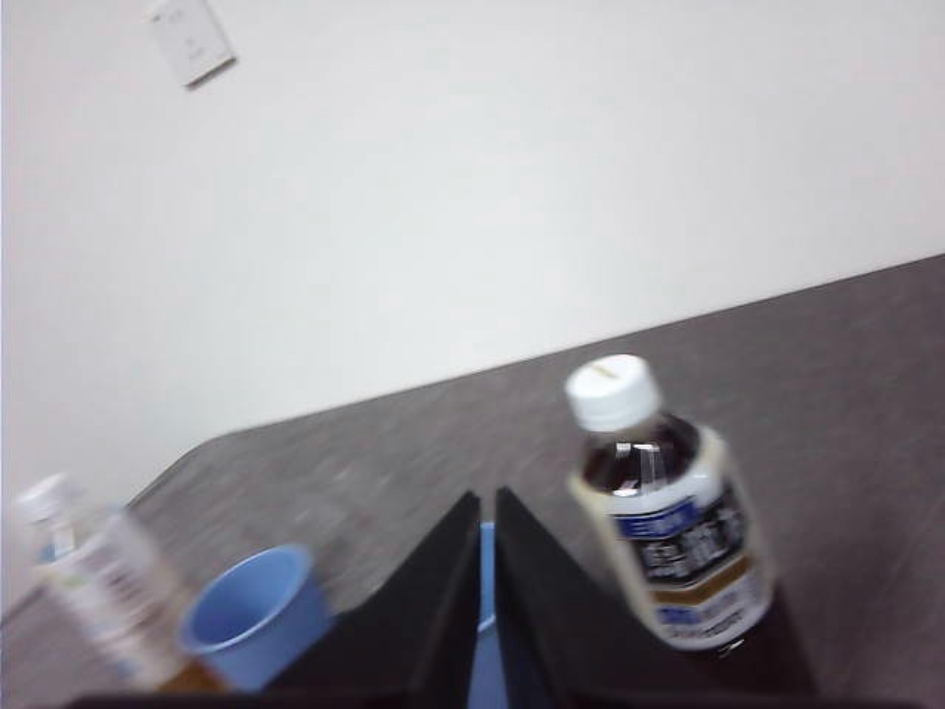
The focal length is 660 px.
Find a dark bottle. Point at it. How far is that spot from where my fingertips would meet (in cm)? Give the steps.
Where the fingertips would meet: at (489, 512), depth ≈ 12.3 cm
Dark bottle: at (674, 519), depth ≈ 23.8 cm
Ahead = object depth - fingertip depth = 23.8 - 12.3 = 11.5 cm
Right of the fingertips ≈ 6.7 cm
Down from the fingertips ≈ 3.0 cm
Total distance = √(ahead² + right² + down²) = √(11.5² + 6.7² + 3.0²) = 13.6 cm
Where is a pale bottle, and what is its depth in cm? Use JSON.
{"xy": [95, 591], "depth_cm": 42.7}
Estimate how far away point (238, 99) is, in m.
0.81
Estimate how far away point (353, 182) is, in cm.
81.1
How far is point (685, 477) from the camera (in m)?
0.24
